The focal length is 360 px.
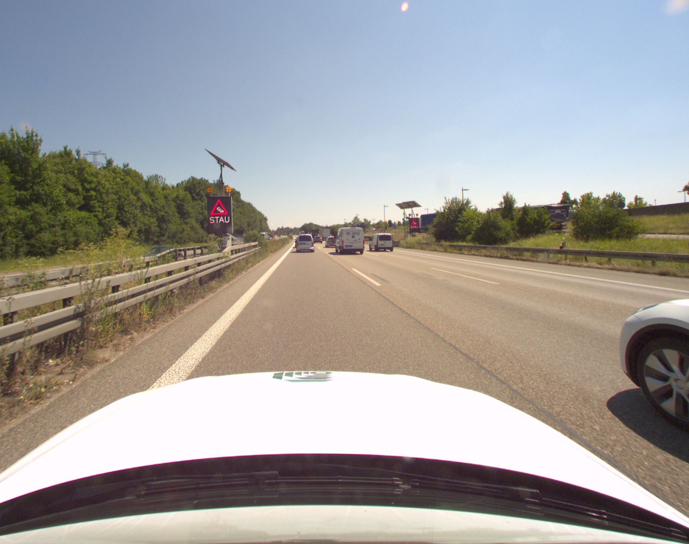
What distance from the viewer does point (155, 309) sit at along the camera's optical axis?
6.42m

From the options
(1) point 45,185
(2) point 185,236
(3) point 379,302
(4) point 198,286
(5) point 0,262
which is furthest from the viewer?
(2) point 185,236

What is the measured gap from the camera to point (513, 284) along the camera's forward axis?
1215 cm

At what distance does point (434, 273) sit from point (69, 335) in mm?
13264

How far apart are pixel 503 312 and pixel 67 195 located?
156 ft

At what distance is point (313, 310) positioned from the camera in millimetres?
7769

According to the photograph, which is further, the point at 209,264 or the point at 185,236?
the point at 185,236

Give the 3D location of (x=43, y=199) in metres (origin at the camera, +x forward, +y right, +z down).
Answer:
(33.66, -31.72, -7.39)

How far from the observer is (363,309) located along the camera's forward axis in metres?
7.81

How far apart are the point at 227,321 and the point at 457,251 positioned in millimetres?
28201

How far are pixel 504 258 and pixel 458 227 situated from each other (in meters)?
19.0

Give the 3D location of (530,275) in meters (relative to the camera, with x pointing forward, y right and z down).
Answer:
(14.94, 6.99, 0.05)

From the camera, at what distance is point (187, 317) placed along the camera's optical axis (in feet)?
22.6

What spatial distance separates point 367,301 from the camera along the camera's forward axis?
8876 mm

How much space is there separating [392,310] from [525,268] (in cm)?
1247

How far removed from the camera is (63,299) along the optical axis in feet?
14.6

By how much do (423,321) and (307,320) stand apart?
2.13 metres

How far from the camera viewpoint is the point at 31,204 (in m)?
38.2

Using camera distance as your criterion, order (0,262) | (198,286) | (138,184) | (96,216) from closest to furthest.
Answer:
(198,286), (0,262), (96,216), (138,184)

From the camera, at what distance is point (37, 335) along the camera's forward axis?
3696mm

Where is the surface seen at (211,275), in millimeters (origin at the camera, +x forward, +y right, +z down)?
(12370, -4745, 142)

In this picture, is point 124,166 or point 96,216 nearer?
point 96,216

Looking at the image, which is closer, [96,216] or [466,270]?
[466,270]
